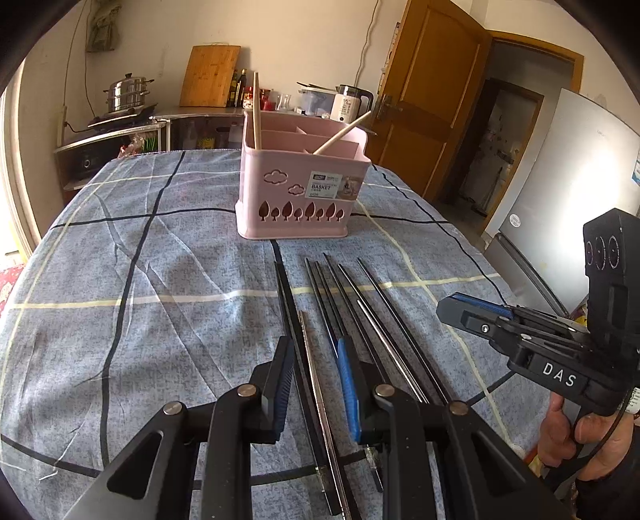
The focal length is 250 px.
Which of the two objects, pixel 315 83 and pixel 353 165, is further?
pixel 315 83

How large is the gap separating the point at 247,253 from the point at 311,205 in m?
0.095

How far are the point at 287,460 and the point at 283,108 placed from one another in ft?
5.419

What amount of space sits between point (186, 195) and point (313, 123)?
214 mm

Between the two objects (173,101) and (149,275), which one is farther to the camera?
(173,101)

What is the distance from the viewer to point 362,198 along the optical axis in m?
0.435

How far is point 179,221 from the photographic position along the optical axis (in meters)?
0.278

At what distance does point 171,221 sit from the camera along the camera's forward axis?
274mm

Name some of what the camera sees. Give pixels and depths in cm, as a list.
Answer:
- blue checked tabletop (120, 280): 19.1 cm
- pink basket (302, 188): 26.3 cm
- silver chopstick (320, 400): 16.7 cm

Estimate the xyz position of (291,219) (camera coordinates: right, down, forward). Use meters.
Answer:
(-0.031, -0.073, 0.291)

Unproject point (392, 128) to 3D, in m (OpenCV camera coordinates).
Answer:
(0.475, -0.960, 1.293)

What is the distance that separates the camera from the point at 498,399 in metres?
0.186

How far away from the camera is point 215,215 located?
0.985ft

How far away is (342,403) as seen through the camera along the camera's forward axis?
0.554 feet

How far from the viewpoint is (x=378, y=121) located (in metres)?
1.240

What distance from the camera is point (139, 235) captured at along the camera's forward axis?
242 mm

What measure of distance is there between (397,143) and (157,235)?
1.586m

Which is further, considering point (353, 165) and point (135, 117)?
point (135, 117)
